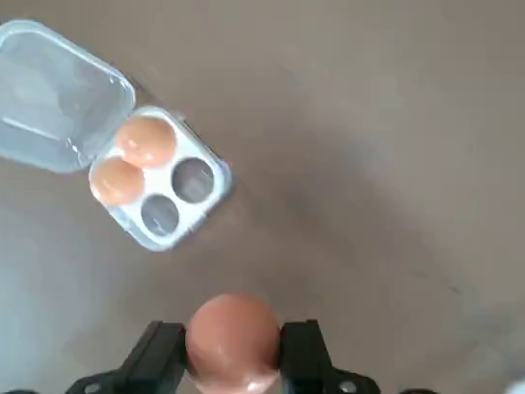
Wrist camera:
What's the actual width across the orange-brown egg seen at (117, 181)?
Somewhere near 4.4 cm.
